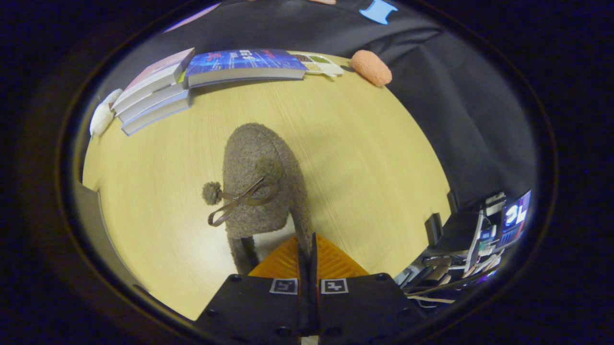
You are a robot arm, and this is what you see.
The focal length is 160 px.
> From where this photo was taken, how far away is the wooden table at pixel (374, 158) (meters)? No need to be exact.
Close to 0.28 m.
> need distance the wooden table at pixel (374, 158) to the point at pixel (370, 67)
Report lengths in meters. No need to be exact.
That's roughly 0.38 m.
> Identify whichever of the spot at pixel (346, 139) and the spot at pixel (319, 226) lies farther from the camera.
My answer is the spot at pixel (346, 139).
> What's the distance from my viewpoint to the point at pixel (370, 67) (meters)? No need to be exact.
0.35 m from the camera.
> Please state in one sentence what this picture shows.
The picture shows a wide-angle view from a gripper over a light wooden table, with a fuzzy grey-brown item that resembles a slipper with a bow near the gripper's orange fingers.
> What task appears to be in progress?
The gripper appears to be grasping or moving a fuzzy slipper-like item on the table.
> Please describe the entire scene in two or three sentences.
A fisheye camera looks down on a light wood-coloured table, where a gripper with orange fingers is positioned at a fuzzy grey-brown item that appears to be a slipper decorated with a bow and pom-poms. Thick books, a rounded orange-pink object and a few other small items lie towards the far side of the table. Dark fabric covers the area beyond the table, and a lit screen is visible among some clutter on the right.
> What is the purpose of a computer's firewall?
Filtering network traffic to block unauthorised access.
